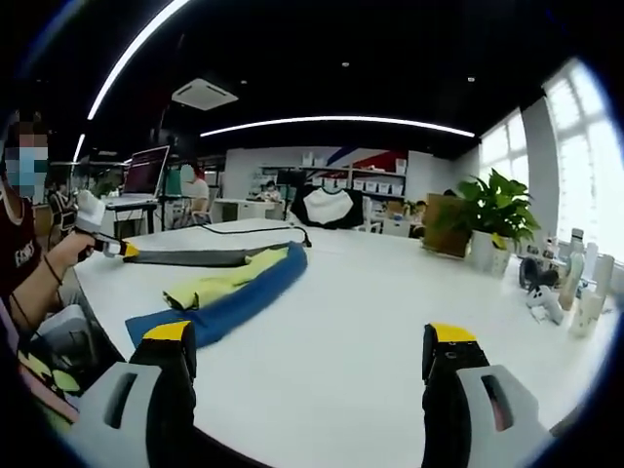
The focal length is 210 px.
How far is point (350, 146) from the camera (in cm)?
523.0
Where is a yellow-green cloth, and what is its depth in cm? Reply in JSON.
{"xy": [189, 294], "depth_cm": 23.3}
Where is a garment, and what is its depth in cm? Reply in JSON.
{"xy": [319, 209], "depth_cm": 130.4}
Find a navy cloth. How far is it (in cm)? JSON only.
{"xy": [213, 321], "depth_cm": 21.0}
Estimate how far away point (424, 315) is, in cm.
27.2
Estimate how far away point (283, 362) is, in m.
0.174
